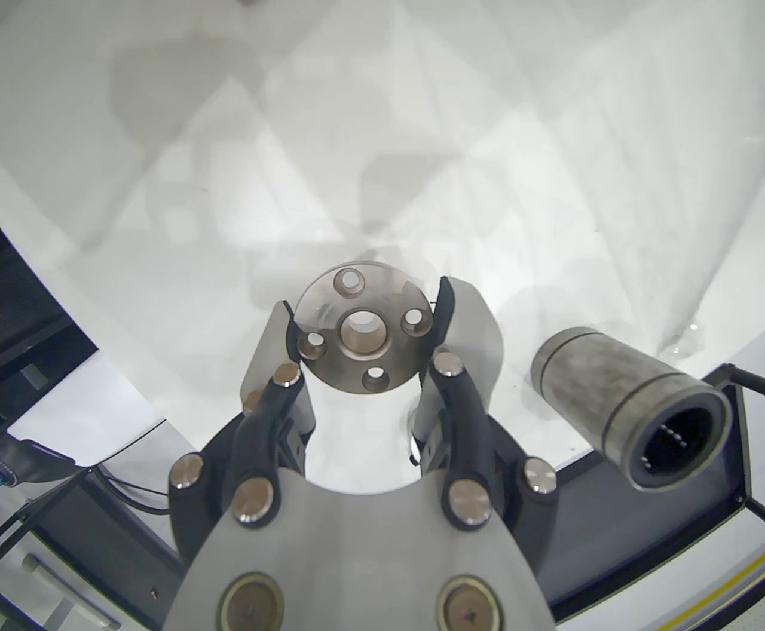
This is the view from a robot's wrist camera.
If the metal flange got shoved toward the metal cylinder at (623, 400), would it move to the right from the camera's view?
A) no B) yes
B
For someone standing behind the camera and facing the same way, is the metal cylinder at (623, 400) to their left or right of the metal flange?
A) right B) left
A
